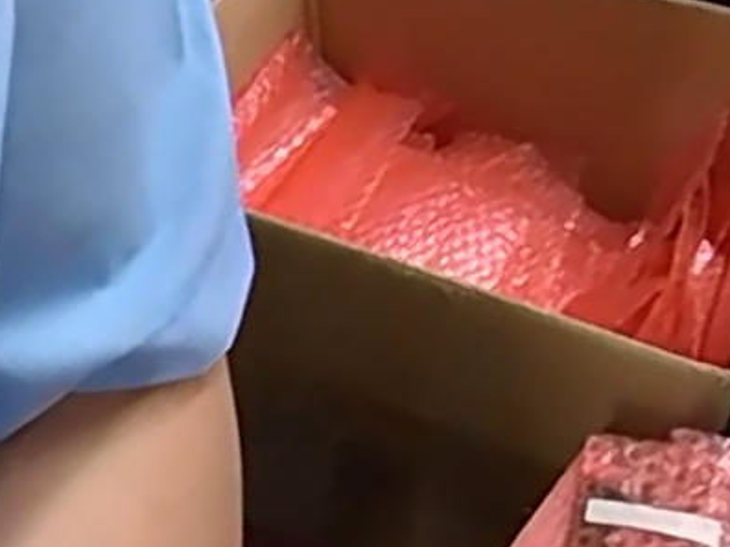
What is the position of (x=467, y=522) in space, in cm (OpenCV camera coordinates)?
(6.1, 15.4, 75.5)

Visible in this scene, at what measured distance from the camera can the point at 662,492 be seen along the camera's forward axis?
1.817ft

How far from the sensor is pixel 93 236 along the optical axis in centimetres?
26.6

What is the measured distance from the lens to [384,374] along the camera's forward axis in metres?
0.704

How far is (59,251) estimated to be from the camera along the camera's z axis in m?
0.260

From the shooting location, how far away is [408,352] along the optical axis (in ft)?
2.238

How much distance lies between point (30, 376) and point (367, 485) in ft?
1.799

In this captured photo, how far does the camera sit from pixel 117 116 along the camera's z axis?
26.1 cm

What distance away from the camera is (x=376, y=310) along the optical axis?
67.7cm

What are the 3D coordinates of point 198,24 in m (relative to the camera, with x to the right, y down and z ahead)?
(-0.040, -0.058, 0.289)

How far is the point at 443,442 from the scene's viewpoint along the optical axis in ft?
2.341

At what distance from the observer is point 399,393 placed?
2.322ft

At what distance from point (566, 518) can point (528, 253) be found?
293mm

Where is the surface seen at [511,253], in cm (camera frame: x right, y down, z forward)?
(9.4, -1.2, 82.2)
